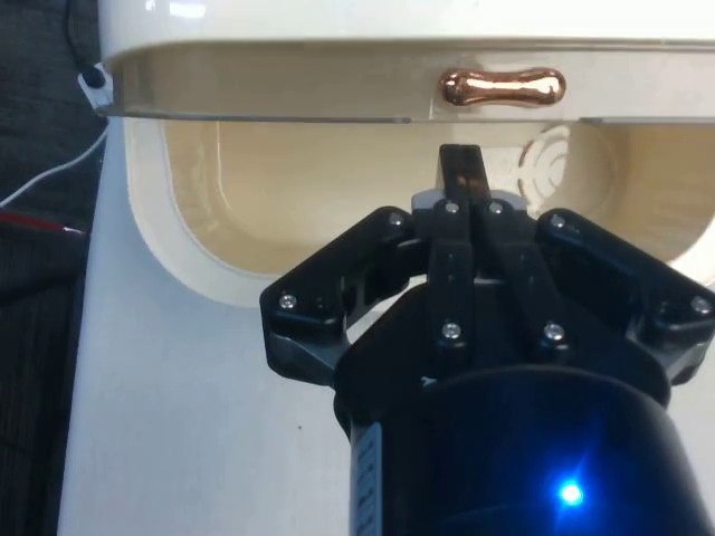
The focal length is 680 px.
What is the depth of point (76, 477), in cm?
55.3
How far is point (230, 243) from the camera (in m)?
0.45
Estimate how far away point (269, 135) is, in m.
0.51
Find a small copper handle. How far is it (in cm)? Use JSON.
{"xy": [499, 86], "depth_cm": 25.3}
